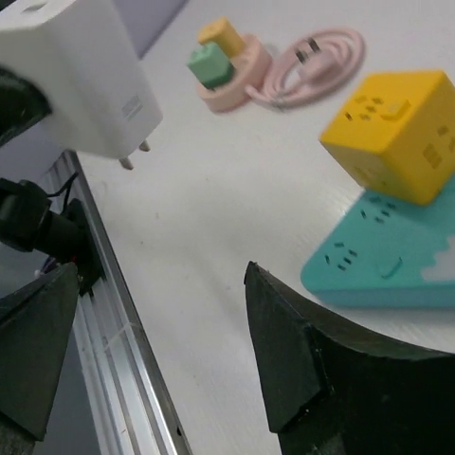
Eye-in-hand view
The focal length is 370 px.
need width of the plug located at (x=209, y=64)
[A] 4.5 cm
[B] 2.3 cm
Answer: [A] 4.5 cm
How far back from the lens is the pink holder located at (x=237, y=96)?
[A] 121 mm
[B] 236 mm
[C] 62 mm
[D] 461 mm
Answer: [D] 461 mm
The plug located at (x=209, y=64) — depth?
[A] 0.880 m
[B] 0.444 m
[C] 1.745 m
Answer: [B] 0.444 m
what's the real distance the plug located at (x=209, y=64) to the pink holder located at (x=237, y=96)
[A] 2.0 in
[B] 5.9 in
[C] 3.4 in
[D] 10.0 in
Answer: [A] 2.0 in
